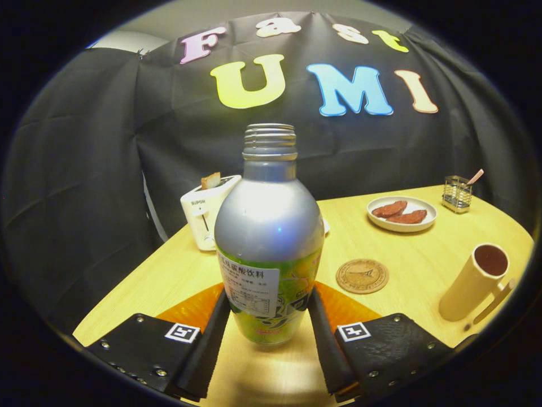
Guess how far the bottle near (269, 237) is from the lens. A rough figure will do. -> 3 inches
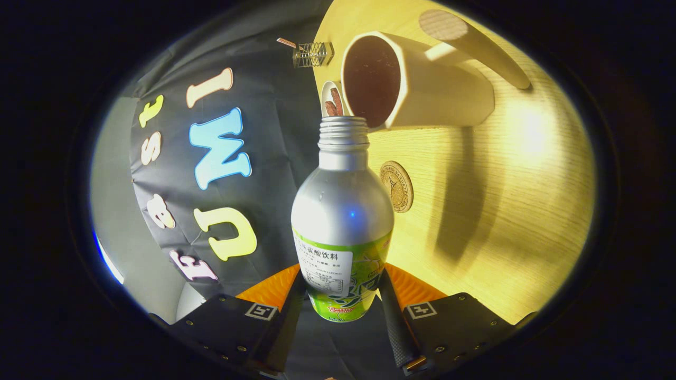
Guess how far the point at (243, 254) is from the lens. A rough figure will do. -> 27 inches
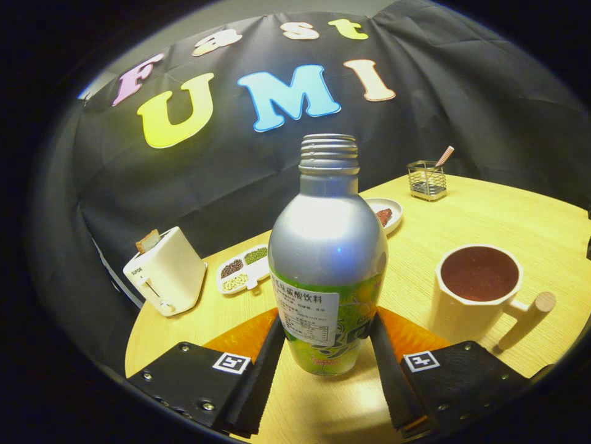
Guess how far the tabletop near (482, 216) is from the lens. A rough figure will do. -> 11 inches
